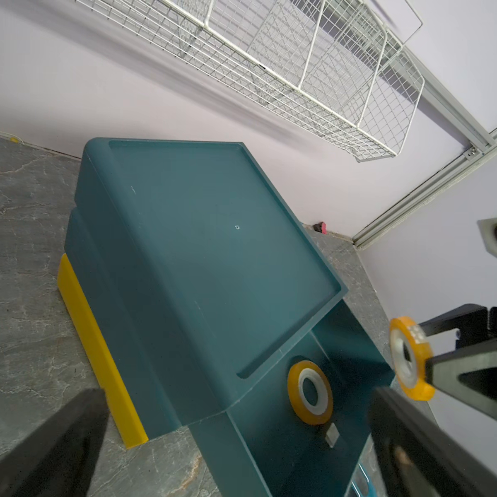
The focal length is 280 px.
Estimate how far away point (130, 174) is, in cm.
21.2
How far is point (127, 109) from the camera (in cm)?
46.0
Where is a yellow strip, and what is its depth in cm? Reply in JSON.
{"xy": [119, 402], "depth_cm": 28.4}
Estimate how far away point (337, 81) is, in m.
0.477
